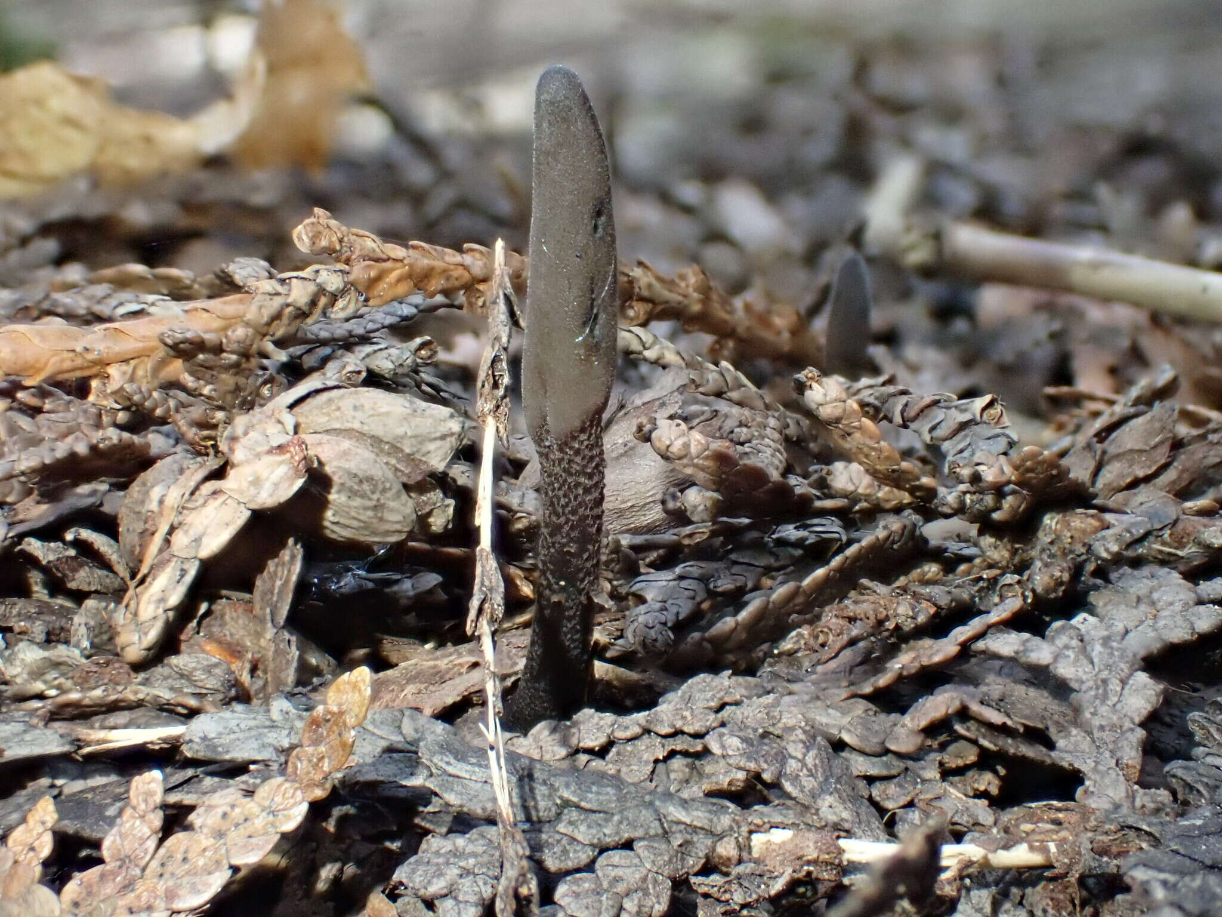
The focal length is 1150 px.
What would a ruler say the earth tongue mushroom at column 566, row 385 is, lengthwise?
About 0.037 metres
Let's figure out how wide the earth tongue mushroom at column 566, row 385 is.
About 0.005 metres
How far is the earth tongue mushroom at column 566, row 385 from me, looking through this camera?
About 0.066 metres
